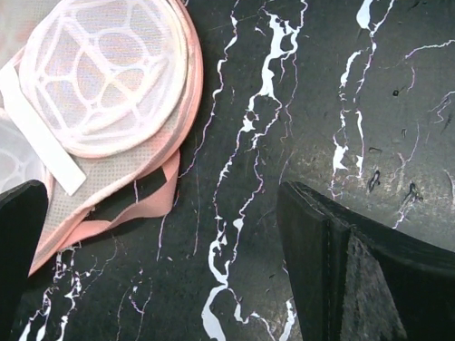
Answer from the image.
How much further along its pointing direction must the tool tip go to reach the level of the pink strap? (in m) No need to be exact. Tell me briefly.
0.07 metres along the approach axis.

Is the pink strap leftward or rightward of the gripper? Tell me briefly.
Going by the photo, left.

